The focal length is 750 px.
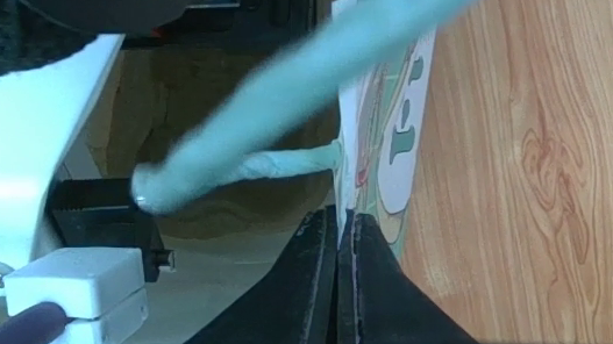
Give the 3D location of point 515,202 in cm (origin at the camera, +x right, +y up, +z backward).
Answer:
(11.5, -1.7, -40.7)

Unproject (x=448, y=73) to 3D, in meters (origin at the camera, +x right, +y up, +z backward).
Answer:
(0.075, 0.052, -0.391)

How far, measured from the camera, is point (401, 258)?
40.5cm

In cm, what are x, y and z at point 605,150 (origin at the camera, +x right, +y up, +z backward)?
(16.5, 1.2, -40.7)

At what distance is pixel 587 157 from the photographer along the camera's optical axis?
407mm

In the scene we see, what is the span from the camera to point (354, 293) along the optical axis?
102mm

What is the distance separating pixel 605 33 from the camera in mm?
396

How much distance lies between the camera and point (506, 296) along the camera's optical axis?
0.416 meters

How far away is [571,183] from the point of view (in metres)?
0.408

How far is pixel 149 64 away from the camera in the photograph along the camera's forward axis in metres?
0.343

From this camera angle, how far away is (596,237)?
415mm

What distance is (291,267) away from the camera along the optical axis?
0.112 m
